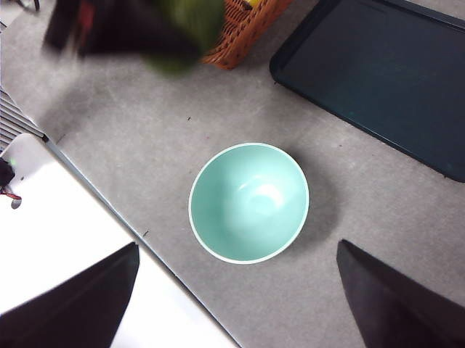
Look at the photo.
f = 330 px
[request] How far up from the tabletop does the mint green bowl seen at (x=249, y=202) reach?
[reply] 0.054 m.
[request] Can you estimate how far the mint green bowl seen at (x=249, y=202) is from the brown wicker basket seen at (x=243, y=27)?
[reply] 0.202 m.
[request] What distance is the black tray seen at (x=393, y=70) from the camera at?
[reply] 0.367 m.
